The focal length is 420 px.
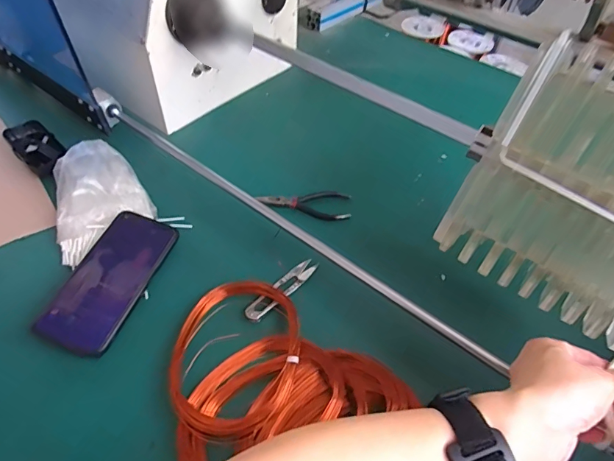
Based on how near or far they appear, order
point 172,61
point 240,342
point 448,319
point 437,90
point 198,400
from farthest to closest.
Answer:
point 437,90, point 172,61, point 448,319, point 240,342, point 198,400

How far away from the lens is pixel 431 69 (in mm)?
899

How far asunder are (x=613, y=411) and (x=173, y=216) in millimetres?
476

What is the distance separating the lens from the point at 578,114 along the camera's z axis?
0.483m

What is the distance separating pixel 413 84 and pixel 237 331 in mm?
693

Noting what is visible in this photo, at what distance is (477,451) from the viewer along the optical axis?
0.227m

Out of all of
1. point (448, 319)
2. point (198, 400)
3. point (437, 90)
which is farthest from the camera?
point (437, 90)

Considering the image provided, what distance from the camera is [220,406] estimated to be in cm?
38.6

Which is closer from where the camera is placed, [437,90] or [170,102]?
[170,102]

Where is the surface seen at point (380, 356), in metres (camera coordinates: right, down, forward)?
(0.073, 0.126, 0.420)

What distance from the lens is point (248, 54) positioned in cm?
69.3

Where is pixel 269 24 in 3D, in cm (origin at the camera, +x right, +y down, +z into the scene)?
(-6.3, -34.4, 70.4)

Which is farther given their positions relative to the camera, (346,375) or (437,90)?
(437,90)

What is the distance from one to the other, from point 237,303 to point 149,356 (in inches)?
5.75

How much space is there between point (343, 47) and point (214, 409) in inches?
29.78

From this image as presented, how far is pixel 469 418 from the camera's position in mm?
242

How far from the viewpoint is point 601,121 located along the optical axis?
47.2 centimetres

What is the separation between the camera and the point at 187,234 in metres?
0.520

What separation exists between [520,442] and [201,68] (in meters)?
0.612

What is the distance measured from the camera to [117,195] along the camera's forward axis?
53.9 cm

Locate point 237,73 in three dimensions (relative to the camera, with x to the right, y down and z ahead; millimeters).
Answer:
(-115, -260, 696)

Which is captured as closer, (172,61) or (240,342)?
(240,342)

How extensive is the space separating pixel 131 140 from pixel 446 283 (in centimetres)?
48.1
